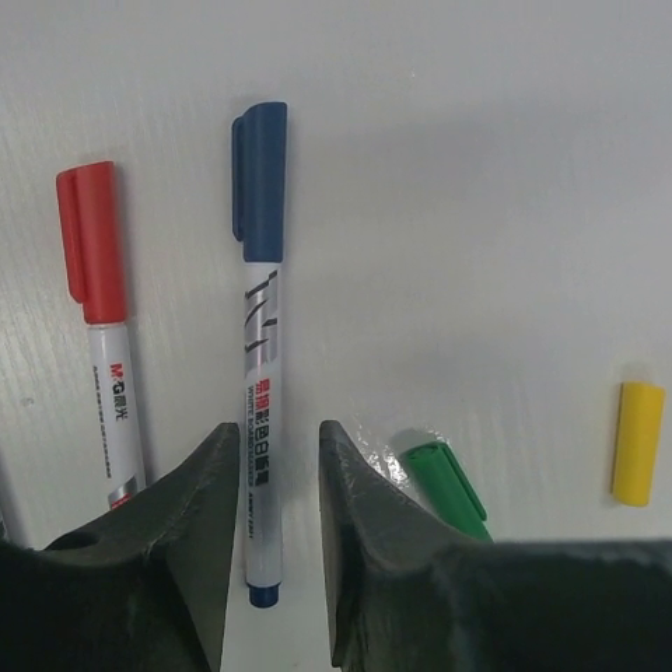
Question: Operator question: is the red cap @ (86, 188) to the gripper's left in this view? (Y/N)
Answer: Y

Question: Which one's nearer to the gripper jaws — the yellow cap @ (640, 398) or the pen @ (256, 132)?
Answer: pen

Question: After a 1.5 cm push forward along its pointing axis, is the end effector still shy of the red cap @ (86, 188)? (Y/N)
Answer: Y

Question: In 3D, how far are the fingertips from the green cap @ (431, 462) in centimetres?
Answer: 4.8

